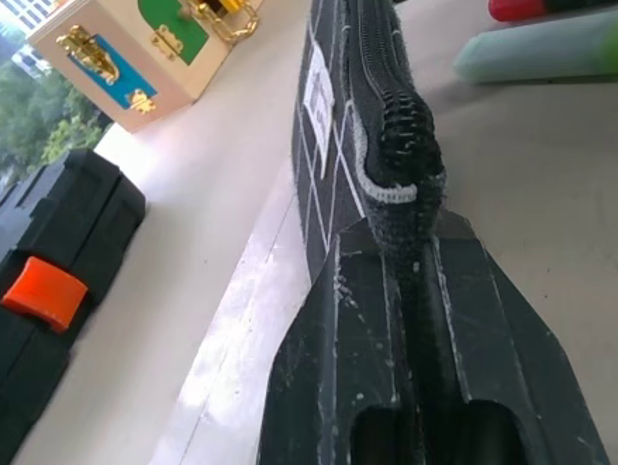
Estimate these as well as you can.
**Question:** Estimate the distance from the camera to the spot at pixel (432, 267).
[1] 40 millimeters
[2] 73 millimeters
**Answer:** 2

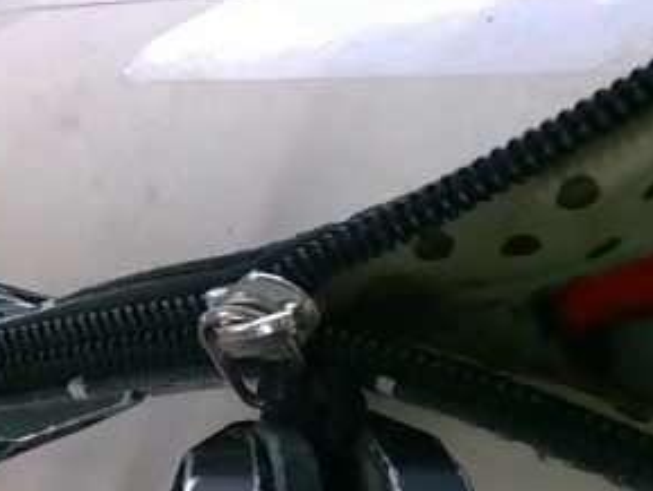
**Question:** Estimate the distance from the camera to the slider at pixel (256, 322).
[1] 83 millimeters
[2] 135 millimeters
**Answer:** 1

